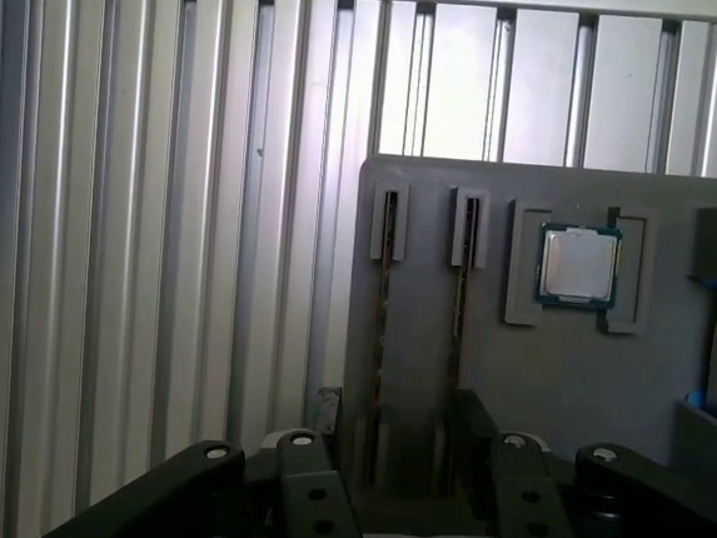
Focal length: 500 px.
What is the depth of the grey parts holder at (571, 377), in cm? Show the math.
Physical size: about 16.9 cm
Edges: (350, 321), (707, 347)
Size in the image = sqrt((707 - 350)^2 + (347 - 321)^2) = 358 px
Distance = focal length * physical size / size in the image = 500 * 16.9 / 358 = 23.6 cm
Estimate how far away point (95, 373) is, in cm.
25.9
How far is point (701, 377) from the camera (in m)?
0.231
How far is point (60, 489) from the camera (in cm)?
26.2
